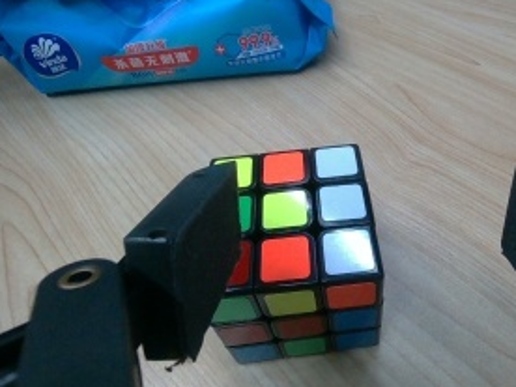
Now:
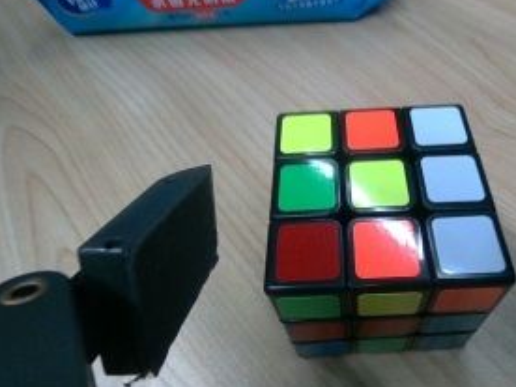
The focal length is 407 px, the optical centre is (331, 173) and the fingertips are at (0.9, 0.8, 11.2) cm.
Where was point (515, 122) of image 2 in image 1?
[431, 155]
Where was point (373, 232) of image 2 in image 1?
[277, 246]
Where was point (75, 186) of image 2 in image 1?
[46, 230]
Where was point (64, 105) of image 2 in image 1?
[37, 160]
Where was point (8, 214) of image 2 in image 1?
out of view
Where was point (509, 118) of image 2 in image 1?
[426, 152]
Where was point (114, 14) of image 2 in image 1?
[82, 74]
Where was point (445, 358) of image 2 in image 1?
[362, 355]
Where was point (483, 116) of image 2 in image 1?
[404, 151]
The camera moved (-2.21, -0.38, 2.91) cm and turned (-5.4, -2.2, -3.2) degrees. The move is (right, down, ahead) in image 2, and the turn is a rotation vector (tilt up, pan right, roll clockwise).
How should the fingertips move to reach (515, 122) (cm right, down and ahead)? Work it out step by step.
In image 1: (431, 155)
Lens distortion: small
Without the rotation = (431, 155) rotated by (5.4, 2.2, 3.2) degrees = (451, 122)
Parallax in x = 451 - 515 = -64 px
Pixels from centre = 451 - 331 = 120 px
Depth = (focal length · move right - pixels from centre · move ahead) / parallax = (407 · (-2.21) - 120 · 2.91) / (-64) = (-899.47 - 349.2) / (-64) = -1248.67 / (-64) = 19.5 cm
Right of the camera = (x - centre x) · depth / focal length = (515 - 331) · 19.5 / 407 = 8.8 cm
Down from the camera = (y - centre y) · depth / focal length = (122 - 173) · 19.5 / 407 = -2.4 cm
Offset = (right, down, depth) - fingertips = (8.8, -2.4, 19.5) - (0.9, 0.8, 11.2) = (7.9, -3.2, 8.3) cm
Between the fingers? no
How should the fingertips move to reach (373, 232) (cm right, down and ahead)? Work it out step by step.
In image 1: (277, 246)
Lens distortion: small
Without the rotation = (277, 246) rotated by (5.4, 2.2, 3.2) degrees = (291, 204)
Parallax in x = 291 - 373 = -82 px
Pixels from centre = 291 - 331 = -40 px
Depth = (focal length · move right - pixels from centre · move ahead) / parallax = (407 · (-2.21) - (-40) · 2.91) / (-82) = (-899.47 - (-116.4)) / (-82) = -783.07 / (-82) = 9.5 cm
Right of the camera = (x - centre x) · depth / focal length = (373 - 331) · 9.5 / 407 = 1.0 cm
Down from the camera = (y - centre y) · depth / focal length = (232 - 173) · 9.5 / 407 = 1.4 cm
Offset = (right, down, depth) - fingertips = (1.0, 1.4, 9.5) - (0.9, 0.8, 11.2) = (0.1, 0.6, -1.7) cm
Between the fingers? yes
